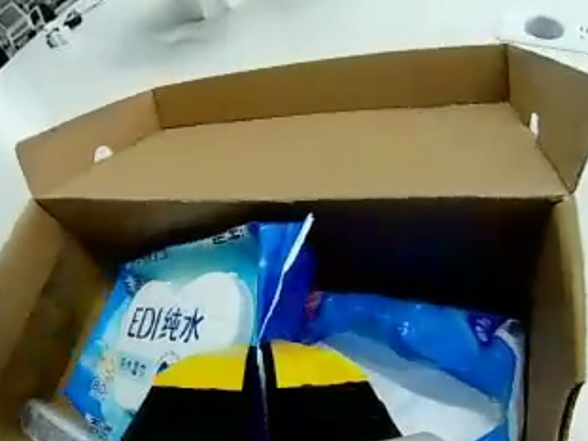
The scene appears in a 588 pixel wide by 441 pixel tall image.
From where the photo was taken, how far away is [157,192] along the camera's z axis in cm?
18.7

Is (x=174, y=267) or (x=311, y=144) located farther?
(x=311, y=144)

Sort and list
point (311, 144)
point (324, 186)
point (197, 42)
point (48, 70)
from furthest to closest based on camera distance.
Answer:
1. point (48, 70)
2. point (197, 42)
3. point (311, 144)
4. point (324, 186)

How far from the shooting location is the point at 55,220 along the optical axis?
23.7 cm

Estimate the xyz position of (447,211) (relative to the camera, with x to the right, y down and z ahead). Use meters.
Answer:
(0.053, -0.002, 0.130)

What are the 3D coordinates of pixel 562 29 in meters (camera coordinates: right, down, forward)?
(0.251, -0.161, 0.272)

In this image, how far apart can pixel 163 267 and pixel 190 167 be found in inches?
2.38

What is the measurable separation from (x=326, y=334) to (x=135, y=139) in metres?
0.237

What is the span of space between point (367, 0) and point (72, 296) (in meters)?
0.421

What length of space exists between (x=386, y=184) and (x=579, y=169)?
0.237ft

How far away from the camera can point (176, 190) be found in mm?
184

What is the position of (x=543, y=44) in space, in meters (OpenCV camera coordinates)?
(0.220, -0.141, 0.271)

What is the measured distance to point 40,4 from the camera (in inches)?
146.89

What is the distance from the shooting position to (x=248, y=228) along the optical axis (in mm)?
161

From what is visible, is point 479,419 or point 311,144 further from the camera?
point 311,144

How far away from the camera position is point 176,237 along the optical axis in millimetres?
199

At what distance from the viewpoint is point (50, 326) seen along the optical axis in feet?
0.762

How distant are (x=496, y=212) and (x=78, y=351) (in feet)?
0.892

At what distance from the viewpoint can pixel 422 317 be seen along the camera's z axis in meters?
0.149

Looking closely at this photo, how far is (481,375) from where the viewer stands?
12.3 cm

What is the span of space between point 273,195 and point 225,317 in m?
0.051

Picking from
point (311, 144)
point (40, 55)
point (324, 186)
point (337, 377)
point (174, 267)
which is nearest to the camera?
point (337, 377)

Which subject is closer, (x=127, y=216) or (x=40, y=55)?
(x=127, y=216)
